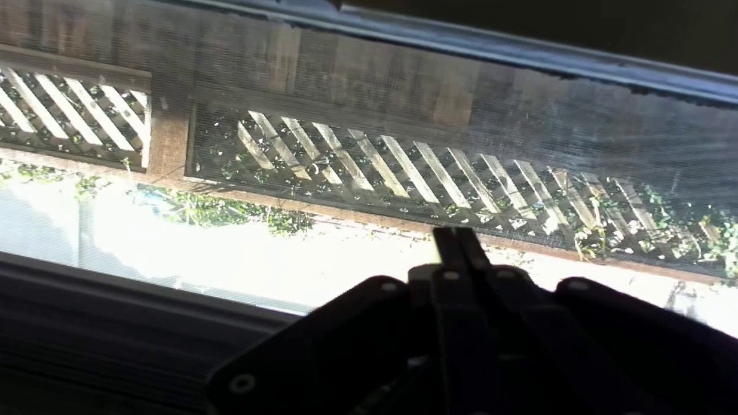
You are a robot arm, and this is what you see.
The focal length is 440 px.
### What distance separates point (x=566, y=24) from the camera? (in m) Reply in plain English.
Point (x=566, y=24) sits 0.155 metres from the camera.

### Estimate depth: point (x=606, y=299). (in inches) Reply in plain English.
The range from the camera to point (x=606, y=299) is 4.5 inches.

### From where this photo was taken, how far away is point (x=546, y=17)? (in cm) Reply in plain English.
Point (x=546, y=17) appears at a camera distance of 15.4 centimetres.

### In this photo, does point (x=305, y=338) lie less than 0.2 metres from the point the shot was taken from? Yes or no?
Yes

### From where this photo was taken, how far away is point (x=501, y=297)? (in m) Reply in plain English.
The depth of point (x=501, y=297) is 0.117 metres.

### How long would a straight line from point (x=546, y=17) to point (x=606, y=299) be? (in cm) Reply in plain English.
Measured point to point, point (x=546, y=17) and point (x=606, y=299) are 9.9 centimetres apart.

